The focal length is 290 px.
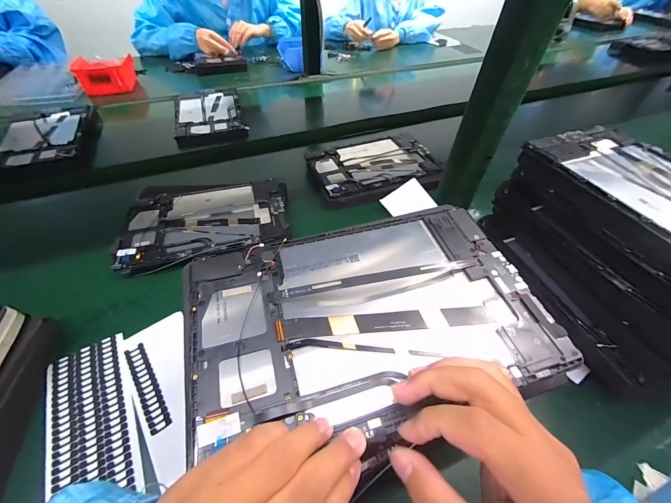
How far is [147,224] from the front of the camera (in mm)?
451

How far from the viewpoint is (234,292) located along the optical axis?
0.694 ft

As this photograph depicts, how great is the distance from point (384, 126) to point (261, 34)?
683mm

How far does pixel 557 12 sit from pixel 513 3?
0.134ft

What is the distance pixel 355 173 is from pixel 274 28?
2.847 feet

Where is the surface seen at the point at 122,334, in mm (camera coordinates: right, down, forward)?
(-252, 98, 346)

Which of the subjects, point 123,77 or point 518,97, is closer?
point 518,97

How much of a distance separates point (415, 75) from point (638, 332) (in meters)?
1.516

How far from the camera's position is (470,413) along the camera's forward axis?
128 millimetres

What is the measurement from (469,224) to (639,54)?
5.213 ft

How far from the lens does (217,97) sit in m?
0.770

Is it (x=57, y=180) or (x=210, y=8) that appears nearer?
(x=57, y=180)

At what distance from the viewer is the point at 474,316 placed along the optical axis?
20.8 cm

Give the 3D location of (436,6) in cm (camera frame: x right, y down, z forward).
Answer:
(40.6, -98.4, 117.6)

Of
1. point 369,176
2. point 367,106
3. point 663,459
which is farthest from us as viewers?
point 367,106

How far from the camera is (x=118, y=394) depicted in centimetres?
30.3

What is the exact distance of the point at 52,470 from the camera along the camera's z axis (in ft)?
0.857

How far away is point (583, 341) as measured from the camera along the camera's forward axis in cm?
30.9

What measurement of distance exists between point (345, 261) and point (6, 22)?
1381mm

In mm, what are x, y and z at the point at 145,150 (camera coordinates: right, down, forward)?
(-622, -330, 955)

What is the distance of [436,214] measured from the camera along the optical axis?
26.7 centimetres

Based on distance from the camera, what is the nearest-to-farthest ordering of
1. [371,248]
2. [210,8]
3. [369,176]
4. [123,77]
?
[371,248]
[369,176]
[123,77]
[210,8]

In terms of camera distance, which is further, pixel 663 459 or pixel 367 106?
pixel 367 106
